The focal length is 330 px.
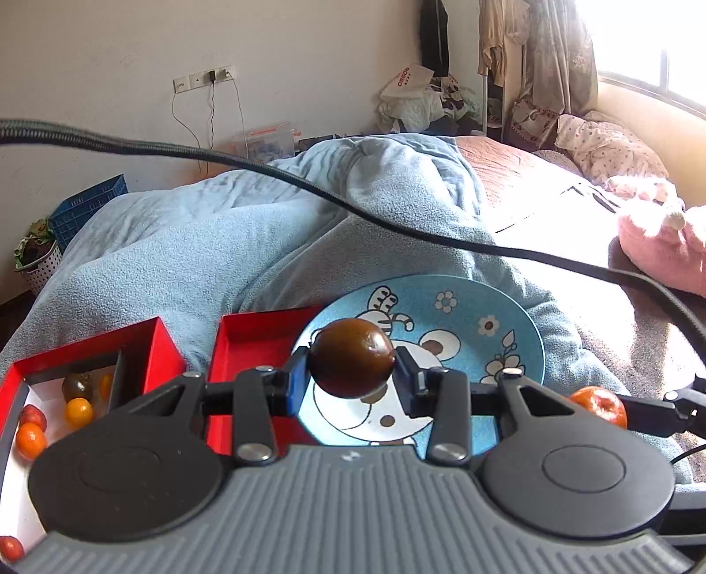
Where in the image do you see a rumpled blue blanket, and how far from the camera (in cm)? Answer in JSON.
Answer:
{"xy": [212, 238], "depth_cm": 40.8}

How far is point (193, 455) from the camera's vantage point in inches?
2.20

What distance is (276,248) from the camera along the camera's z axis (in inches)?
19.43

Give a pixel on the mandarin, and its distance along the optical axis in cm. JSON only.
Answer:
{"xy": [600, 404], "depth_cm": 10.8}

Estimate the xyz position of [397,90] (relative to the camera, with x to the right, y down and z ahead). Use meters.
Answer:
(0.309, -1.246, 1.943)

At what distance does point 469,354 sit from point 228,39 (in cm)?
194.8

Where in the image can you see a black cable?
(397,230)

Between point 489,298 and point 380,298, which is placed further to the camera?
point 380,298

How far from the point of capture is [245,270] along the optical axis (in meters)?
0.450

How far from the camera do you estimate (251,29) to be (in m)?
1.412

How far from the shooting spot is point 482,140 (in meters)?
1.293

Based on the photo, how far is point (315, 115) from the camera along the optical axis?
1.861 meters

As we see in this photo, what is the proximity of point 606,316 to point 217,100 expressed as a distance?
6.356ft

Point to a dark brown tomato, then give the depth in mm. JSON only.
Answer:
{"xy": [350, 356], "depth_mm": 132}

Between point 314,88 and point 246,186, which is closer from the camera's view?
point 246,186

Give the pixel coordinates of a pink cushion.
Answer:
[662,251]

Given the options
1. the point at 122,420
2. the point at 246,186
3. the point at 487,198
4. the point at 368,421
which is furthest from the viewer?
the point at 246,186

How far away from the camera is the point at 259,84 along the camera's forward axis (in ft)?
5.286

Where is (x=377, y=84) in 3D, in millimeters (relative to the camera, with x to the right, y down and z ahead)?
(170, -1280, 1925)

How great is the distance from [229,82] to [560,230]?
1755 mm

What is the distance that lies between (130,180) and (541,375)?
2025 mm

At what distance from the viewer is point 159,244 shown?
13.47 inches

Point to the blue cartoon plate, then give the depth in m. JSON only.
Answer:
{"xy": [498, 318], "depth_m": 0.272}
